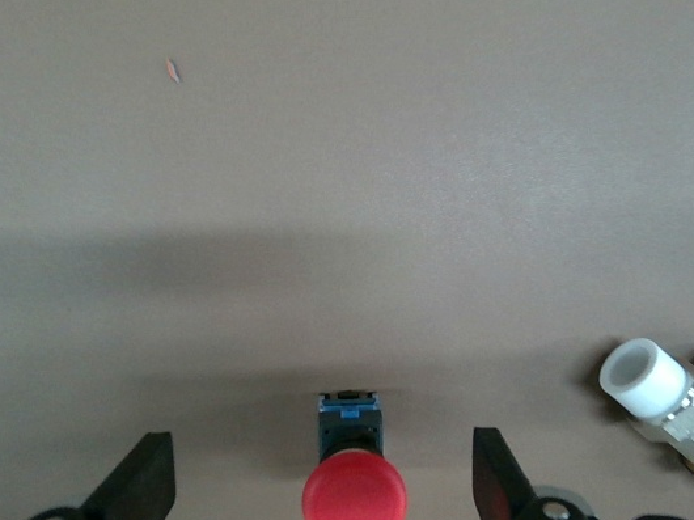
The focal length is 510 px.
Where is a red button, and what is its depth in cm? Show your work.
Location: (355, 491)
Edge pixels: (303, 502), (406, 502)
Size in the image = 406 - 303 = 103 px
Physical size ≈ 3.8 cm
Distance = focal length · physical size / size in the image = 510 · 3.8 / 103 = 18.8 cm
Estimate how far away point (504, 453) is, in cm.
13.1
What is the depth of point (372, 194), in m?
0.253
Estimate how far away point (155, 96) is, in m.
0.244
